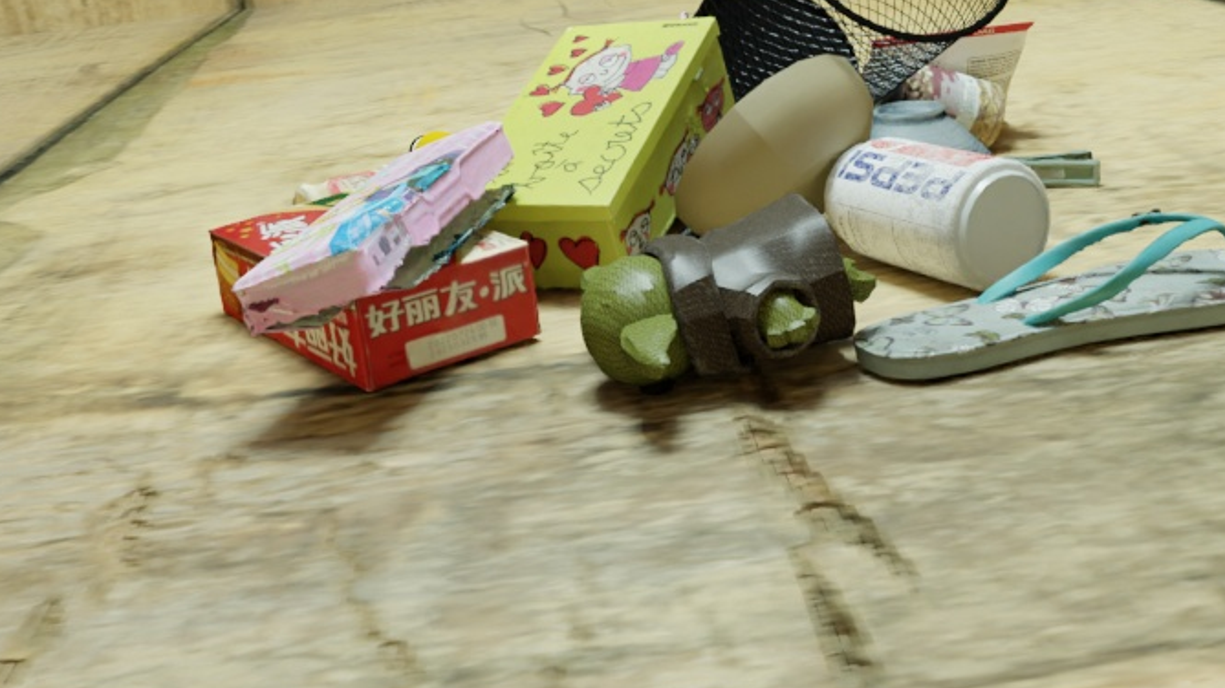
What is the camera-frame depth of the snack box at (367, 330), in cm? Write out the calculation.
Opposite edges: (216, 282), (539, 326)
Real size parallel to the image plane ≈ 19.9 cm
Size in the image = sqrt((539 - 216)^2 + (326 - 282)^2) = 326 px
Focal length ≈ 1680 px
Depth = focal length * real size / size in the image = 1680 * 19.9 / 326 = 102.6 cm
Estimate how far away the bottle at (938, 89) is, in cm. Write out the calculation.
Opposite edges: (877, 107), (1002, 126)
Real size parallel to the image plane ≈ 9.9 cm
Size in the image = sqrt((1002 - 877)^2 + (126 - 107)^2) = 126 px
Depth = focal length * real size / size in the image = 1680 * 9.9 / 126 = 132.0 cm
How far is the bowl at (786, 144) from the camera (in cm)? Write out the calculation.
Opposite edges: (854, 66), (696, 233)
Real size parallel to the image plane ≈ 14.9 cm
Size in the image = sqrt((854 - 696)^2 + (233 - 66)^2) = 230 px
Depth = focal length * real size / size in the image = 1680 * 14.9 / 230 = 108.8 cm
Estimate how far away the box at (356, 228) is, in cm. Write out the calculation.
Opposite edges: (234, 289), (512, 156)
Real size parallel to the image plane ≈ 17.2 cm
Size in the image = sqrt((512 - 234)^2 + (289 - 156)^2) = 308 px
Depth = focal length * real size / size in the image = 1680 * 17.2 / 308 = 93.8 cm
